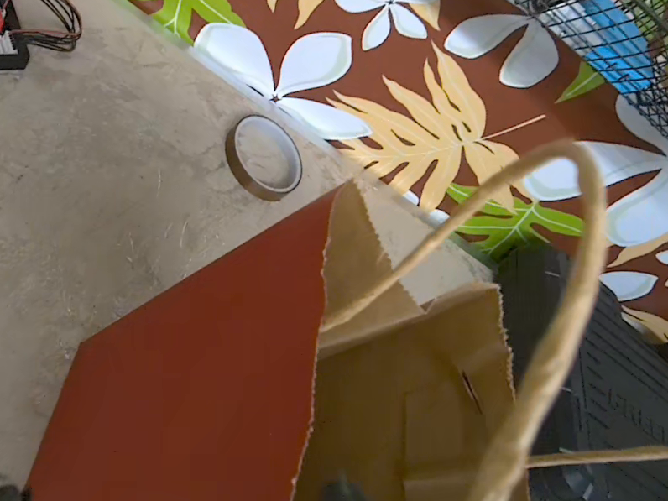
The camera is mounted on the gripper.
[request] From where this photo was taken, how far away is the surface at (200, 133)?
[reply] 54.2 cm
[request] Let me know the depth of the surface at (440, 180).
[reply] 74.5 cm
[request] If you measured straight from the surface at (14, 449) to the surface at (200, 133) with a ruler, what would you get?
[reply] 31.8 cm
